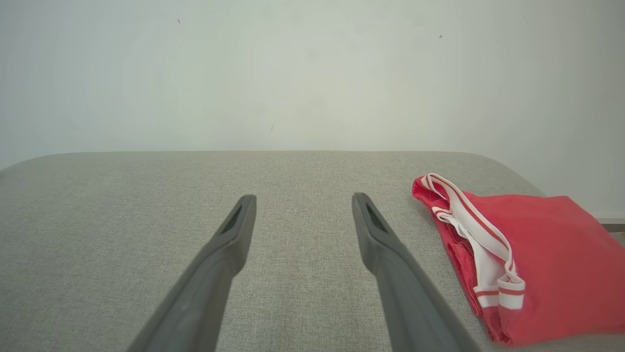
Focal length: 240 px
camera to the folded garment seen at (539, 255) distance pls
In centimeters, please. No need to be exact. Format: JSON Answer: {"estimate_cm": 20}
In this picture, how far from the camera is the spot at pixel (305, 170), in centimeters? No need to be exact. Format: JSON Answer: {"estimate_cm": 38}
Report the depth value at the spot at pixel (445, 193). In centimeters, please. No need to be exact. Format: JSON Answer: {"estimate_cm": 26}
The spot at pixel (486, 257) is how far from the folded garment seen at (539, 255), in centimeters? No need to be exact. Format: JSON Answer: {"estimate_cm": 4}
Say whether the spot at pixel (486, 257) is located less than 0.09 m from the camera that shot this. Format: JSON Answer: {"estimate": false}
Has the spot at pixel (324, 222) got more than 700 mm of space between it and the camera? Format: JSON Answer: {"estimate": false}
